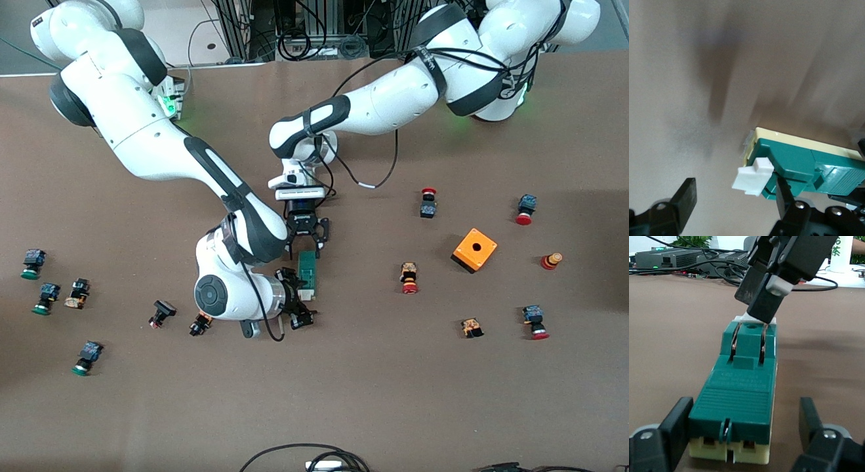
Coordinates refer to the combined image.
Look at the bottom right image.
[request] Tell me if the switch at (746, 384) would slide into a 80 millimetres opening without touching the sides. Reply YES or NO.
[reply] YES
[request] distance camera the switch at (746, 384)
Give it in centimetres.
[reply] 16.3 centimetres
